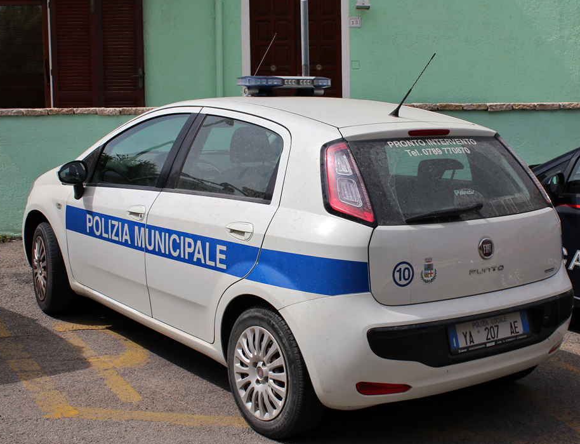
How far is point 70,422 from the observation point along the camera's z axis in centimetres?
316

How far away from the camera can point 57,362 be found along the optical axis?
3960 mm

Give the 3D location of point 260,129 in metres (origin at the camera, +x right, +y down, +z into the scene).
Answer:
(-0.15, -0.47, 3.23)

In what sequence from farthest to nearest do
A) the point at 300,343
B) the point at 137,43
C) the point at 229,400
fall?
the point at 137,43 > the point at 229,400 > the point at 300,343

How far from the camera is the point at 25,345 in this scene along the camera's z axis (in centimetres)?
424

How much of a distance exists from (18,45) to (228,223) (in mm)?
9463

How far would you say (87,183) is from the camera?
170 inches

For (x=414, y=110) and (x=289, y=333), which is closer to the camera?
(x=289, y=333)

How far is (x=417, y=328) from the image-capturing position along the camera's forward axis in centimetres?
263

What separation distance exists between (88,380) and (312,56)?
7.55 meters

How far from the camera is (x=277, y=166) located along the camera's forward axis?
119 inches

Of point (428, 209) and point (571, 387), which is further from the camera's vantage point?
point (571, 387)

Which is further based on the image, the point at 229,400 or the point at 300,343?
the point at 229,400

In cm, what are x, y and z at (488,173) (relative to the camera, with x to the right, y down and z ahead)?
(97, -24, 307)

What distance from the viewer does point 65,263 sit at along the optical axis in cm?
459

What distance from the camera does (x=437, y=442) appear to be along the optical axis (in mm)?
2963

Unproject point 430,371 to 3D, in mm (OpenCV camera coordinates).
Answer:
(598, 635, 2691)

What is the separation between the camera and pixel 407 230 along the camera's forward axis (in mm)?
2667

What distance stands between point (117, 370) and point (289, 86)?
80.2 inches

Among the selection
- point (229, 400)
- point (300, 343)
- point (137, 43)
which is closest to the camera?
point (300, 343)

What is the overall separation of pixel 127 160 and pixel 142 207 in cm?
56

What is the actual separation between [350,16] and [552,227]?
750cm

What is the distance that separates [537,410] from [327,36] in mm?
7915
